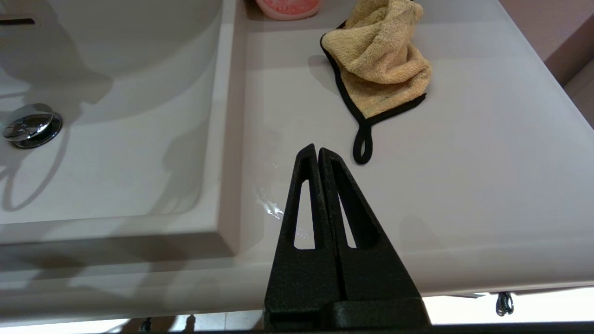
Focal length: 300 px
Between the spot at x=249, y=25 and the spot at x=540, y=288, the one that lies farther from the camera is the spot at x=249, y=25.
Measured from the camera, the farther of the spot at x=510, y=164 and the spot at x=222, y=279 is the spot at x=510, y=164.
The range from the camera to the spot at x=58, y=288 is 25.1 centimetres.
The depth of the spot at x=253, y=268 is 25.0 centimetres.
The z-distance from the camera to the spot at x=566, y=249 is 25.4 centimetres.
